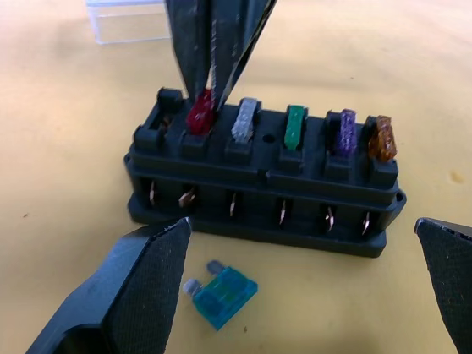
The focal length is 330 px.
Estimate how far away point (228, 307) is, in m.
0.107
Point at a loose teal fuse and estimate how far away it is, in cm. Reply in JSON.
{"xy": [220, 297], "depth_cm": 10.8}
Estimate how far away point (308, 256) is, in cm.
12.7
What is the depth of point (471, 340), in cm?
7.4
